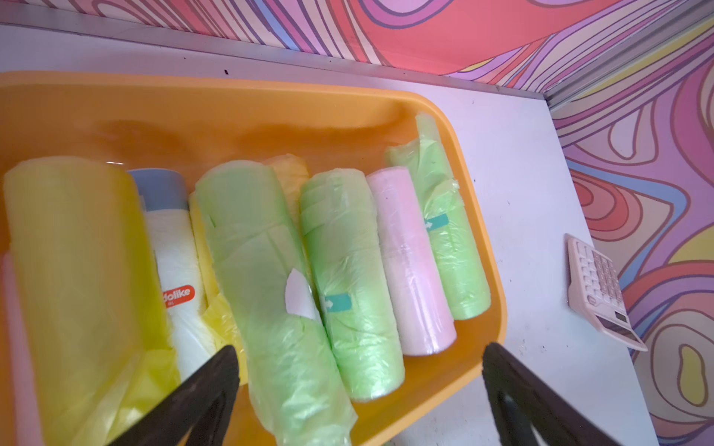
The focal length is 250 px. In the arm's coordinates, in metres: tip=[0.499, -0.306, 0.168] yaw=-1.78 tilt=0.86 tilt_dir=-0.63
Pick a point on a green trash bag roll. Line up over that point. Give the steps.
Green trash bag roll: pixel (296, 389)
Spot straight below the gripper: (319, 341)
Gap right in the picture: about -0.011 m
Gap up in the picture: about -0.020 m
Picture right, in the arm's axes = (cos(yaw), sin(yaw)) = (cos(-1.78), sin(-1.78)) = (-0.208, -0.978)
Picture up, in the arm's axes = (-sin(yaw), cos(yaw)) = (0.978, -0.208)
Move = gap right * picture right + gap up * picture up = -0.011 * (-0.208, -0.978) + (-0.020) * (0.978, -0.208) = (-0.017, 0.015) m
Target = tip + move = (0.499, -0.306) + (-0.017, 0.015) = (0.482, -0.291) m
Distance to move = sqrt((-0.017)^2 + 0.015^2) = 0.023 m
Lined up already (within 0.02 m)? 0.023 >= 0.02, so no
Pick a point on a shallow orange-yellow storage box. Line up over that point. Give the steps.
Shallow orange-yellow storage box: pixel (182, 124)
Spot straight below the gripper: (319, 341)
Gap right in the picture: about -0.096 m
Gap up in the picture: about 0.138 m
Picture right, in the arm's axes = (cos(yaw), sin(yaw)) = (cos(-1.78), sin(-1.78)) = (-0.208, -0.978)
Picture up, in the arm's axes = (-sin(yaw), cos(yaw)) = (0.978, -0.208)
Move = gap right * picture right + gap up * picture up = -0.096 * (-0.208, -0.978) + 0.138 * (0.978, -0.208) = (0.155, 0.065) m
Target = tip + move = (0.499, -0.306) + (0.155, 0.065) = (0.654, -0.241) m
Distance to move = sqrt(0.155^2 + 0.065^2) = 0.168 m
Lined up already (within 0.02 m)? 0.168 >= 0.02, so no
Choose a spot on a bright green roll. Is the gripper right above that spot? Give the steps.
Bright green roll: pixel (422, 155)
Spot straight below the gripper: (319, 341)
Gap right in the picture: about 0.086 m
Gap up in the picture: about 0.131 m
Picture right, in the arm's axes = (cos(yaw), sin(yaw)) = (cos(-1.78), sin(-1.78)) = (-0.208, -0.978)
Picture up, in the arm's axes = (-sin(yaw), cos(yaw)) = (0.978, -0.208)
Move = gap right * picture right + gap up * picture up = 0.086 * (-0.208, -0.978) + 0.131 * (0.978, -0.208) = (0.110, -0.111) m
Target = tip + move = (0.499, -0.306) + (0.110, -0.111) = (0.609, -0.417) m
Distance to move = sqrt(0.110^2 + (-0.111)^2) = 0.156 m
Lined up (within 0.02 m)? 0.156 >= 0.02, so no
